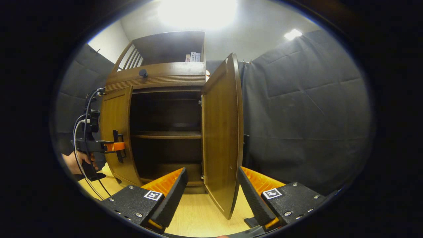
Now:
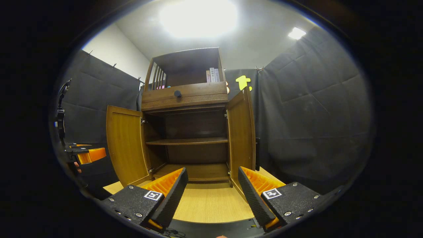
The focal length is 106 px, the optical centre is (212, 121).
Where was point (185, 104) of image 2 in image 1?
[151, 86]
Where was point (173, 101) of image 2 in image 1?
[138, 82]
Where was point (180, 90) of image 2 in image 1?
[148, 69]
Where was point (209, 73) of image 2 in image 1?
[189, 57]
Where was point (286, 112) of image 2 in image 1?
[273, 108]
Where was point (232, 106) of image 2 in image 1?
[208, 90]
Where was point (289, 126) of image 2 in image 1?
[276, 124]
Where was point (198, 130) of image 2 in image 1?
[167, 122]
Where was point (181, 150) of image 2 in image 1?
[149, 146]
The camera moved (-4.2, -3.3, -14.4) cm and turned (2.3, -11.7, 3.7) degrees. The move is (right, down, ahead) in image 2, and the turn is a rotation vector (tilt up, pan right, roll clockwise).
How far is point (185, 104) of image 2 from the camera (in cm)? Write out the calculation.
In image 1: (151, 86)
Lens distortion: too large to triangulate
Estimated depth ≈ 57.8 cm
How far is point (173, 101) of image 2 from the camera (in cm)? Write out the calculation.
In image 1: (138, 82)
Lens distortion: too large to triangulate
Estimated depth ≈ 58.1 cm
